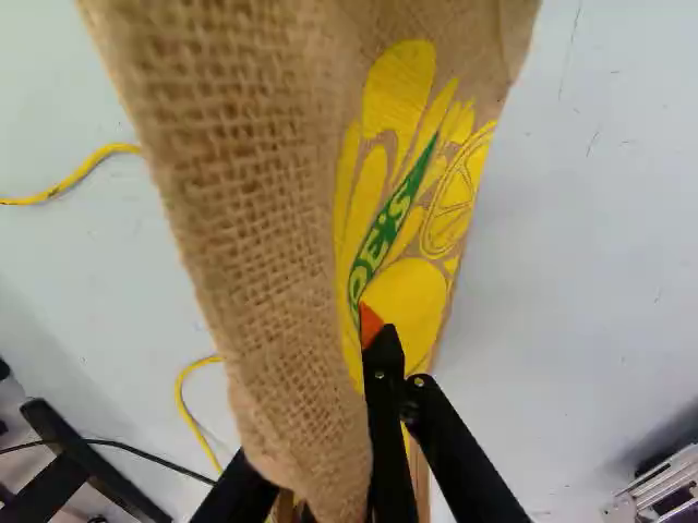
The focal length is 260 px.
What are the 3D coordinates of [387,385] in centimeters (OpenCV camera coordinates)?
(1.3, 5.3, 12.5)

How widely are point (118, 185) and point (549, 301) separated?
0.604m

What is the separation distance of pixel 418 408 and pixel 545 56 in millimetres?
320

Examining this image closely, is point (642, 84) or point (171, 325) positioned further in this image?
point (171, 325)

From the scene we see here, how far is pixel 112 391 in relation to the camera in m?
0.574

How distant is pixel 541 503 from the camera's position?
0.514 meters

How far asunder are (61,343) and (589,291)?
3.124 feet

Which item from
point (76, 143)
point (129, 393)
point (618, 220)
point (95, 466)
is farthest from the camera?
point (95, 466)

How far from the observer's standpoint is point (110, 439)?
0.670 meters

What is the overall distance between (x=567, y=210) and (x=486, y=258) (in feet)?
0.316

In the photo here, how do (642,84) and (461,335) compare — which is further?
(461,335)

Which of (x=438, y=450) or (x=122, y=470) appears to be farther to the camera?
(x=122, y=470)

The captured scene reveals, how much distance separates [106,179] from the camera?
356mm

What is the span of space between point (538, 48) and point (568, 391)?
44.5 cm

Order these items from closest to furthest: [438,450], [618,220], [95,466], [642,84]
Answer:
[438,450] → [642,84] → [618,220] → [95,466]

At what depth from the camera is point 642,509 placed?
1.211 ft

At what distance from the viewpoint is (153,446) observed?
2.113 ft

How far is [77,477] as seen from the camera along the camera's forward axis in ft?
2.152

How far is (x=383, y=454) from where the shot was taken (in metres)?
0.094

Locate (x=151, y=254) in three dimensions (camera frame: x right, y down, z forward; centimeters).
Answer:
(-32.2, -2.9, 39.8)

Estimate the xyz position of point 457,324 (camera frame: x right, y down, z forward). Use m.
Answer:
(0.138, 0.072, 0.369)

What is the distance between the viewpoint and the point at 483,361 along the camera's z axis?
1.276ft

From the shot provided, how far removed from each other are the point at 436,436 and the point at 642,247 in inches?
14.19
